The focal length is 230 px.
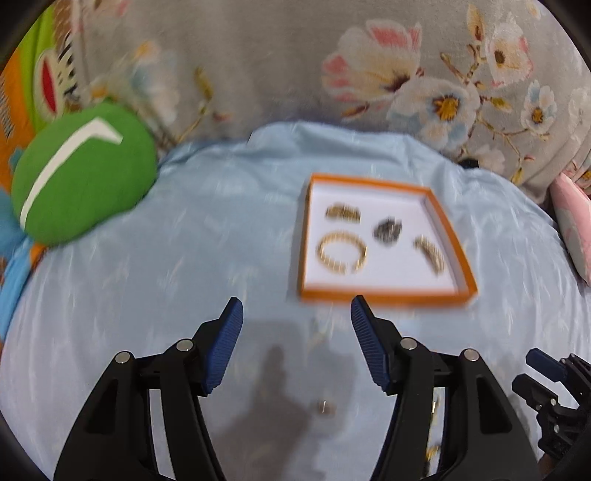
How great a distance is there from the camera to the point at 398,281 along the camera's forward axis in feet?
0.80

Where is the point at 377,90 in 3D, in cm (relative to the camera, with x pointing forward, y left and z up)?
(33.2, -15.0, 27.6)

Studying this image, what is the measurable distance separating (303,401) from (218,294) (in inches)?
5.33

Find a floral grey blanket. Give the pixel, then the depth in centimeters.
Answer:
(281, 63), 30.3 centimeters

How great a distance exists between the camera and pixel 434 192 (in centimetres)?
34.8

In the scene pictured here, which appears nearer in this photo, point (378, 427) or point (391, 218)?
point (378, 427)

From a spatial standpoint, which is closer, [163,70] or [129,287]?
[129,287]

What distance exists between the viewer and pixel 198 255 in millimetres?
258

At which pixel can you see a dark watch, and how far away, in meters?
(387, 229), 0.286 meters

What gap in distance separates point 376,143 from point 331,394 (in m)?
0.40

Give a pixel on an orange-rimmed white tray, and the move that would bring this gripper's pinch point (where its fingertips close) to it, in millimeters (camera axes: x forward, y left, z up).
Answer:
(384, 296), offset (72, -86, -19)

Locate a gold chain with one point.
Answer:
(430, 254)

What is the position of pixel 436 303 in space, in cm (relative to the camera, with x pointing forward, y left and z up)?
(20.7, -15.4, -6.9)

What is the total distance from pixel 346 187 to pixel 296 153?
116 millimetres

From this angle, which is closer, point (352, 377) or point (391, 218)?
point (352, 377)

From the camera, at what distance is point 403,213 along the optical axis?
12.91 inches

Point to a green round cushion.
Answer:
(85,174)

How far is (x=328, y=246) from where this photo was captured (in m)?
0.28

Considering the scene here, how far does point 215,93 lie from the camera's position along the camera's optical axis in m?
0.34

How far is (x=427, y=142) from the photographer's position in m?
0.41

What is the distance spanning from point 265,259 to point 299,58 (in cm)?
33.4

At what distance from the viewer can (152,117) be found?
1.172ft

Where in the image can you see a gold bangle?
[342,252]
